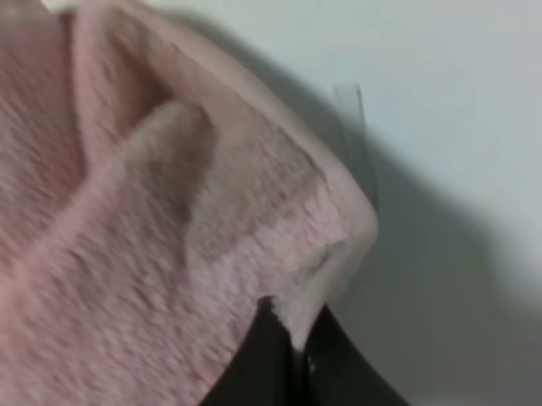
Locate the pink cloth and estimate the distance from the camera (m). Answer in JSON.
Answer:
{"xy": [170, 220], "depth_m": 0.150}

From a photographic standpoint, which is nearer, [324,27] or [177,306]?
[177,306]

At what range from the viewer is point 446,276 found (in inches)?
6.40

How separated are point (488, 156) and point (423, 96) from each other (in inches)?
1.04

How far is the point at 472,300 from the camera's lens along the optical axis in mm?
161

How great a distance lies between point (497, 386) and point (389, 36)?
0.114 m

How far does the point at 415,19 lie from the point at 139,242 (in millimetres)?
106

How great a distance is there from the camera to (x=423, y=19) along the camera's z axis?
6.23 inches

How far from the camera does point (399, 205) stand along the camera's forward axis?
165 millimetres

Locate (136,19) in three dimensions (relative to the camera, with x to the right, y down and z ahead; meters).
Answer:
(-0.042, -0.057, 0.162)

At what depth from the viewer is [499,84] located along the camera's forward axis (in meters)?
0.153

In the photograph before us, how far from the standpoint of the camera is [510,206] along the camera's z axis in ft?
0.511

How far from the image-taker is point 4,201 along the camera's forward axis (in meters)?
0.148

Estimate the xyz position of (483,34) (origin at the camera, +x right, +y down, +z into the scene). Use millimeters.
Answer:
(62, -50, 153)

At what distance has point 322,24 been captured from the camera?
0.546 feet

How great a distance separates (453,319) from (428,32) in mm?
89
